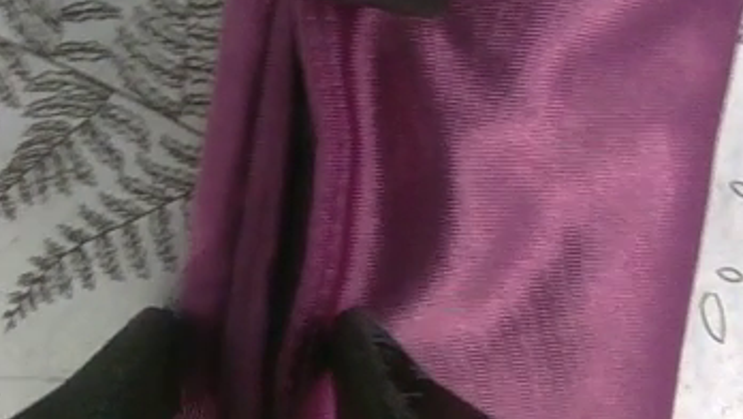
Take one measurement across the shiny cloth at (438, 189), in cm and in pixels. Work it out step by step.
True size ~ 8.7 cm
Endpoints: (208, 135), (696, 251)
Apparent size = sqrt((696 - 208)**2 + (251 - 135)**2) = 502 px
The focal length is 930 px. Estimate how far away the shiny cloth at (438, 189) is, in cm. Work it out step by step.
Distance = focal length * true size / apparent size = 930 * 8.7 / 502 = 16.1 cm
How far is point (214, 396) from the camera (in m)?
0.152
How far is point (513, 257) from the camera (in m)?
0.152
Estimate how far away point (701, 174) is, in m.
0.160
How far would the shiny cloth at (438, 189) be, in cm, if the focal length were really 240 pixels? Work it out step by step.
Distance = focal length * true size / apparent size = 240 * 8.7 / 502 = 4.2 cm
